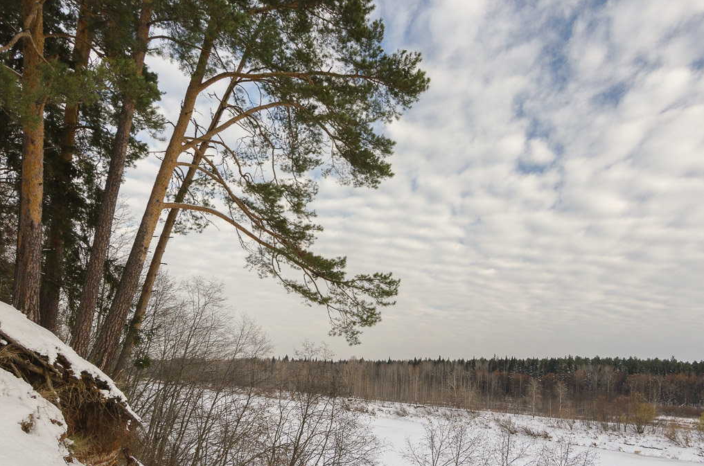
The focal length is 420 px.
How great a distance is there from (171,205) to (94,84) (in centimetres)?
266

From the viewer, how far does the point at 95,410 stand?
183 inches

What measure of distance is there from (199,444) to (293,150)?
9.46 m

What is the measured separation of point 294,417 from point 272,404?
3.37ft

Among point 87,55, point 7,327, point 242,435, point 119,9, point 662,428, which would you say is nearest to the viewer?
point 7,327

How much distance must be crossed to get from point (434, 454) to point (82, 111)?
49.1 ft

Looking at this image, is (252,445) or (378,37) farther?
(252,445)

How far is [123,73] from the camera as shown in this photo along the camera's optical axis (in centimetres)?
553

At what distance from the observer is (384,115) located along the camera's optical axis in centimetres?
788

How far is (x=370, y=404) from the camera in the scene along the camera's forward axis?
51.1m

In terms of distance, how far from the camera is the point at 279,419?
14093mm

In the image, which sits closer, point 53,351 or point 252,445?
point 53,351

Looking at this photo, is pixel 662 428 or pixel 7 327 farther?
pixel 662 428

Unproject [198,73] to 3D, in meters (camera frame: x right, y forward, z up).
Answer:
(-2.65, 7.36, 2.78)

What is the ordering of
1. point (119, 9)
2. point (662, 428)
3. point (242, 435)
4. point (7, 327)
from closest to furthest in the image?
point (7, 327) < point (119, 9) < point (242, 435) < point (662, 428)

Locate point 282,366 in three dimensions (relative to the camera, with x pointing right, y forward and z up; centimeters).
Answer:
(-395, 2448, -765)

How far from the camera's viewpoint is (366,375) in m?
74.8

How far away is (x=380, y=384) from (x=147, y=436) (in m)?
70.0

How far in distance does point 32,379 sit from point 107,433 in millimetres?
1035

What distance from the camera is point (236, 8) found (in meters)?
5.90

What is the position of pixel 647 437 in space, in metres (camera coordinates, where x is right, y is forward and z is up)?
(25.48, 35.49, -17.64)

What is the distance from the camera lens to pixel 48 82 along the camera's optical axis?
5.12 meters

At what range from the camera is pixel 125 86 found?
552cm
